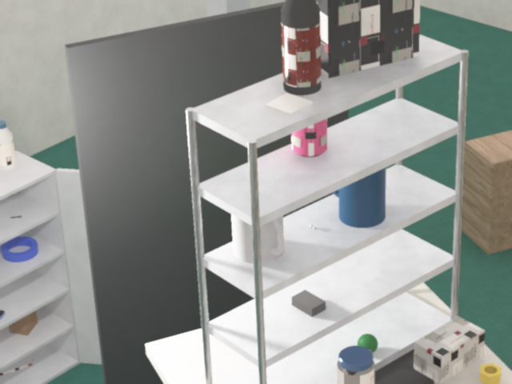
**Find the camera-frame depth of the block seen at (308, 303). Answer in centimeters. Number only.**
250

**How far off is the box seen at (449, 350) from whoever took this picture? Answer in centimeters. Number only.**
256

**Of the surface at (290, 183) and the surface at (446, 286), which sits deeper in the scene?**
surface at (446, 286)

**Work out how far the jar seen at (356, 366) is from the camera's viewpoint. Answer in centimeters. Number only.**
239

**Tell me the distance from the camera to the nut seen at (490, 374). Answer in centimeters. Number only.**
256

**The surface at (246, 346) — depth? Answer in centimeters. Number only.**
242

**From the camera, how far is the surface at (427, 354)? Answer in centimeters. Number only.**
256

